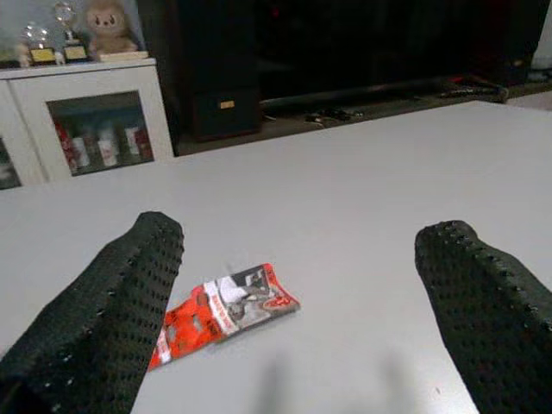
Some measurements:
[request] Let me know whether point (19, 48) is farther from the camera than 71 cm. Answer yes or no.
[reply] yes
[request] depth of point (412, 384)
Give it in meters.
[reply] 0.235 m from the camera.
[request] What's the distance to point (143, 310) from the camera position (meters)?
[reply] Its depth is about 0.077 m.
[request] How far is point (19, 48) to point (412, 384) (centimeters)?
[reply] Around 138.3 cm, point to point.
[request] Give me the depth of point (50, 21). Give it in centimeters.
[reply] Roughly 112.9 cm from the viewpoint.
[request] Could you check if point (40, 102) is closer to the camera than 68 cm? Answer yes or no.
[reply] no
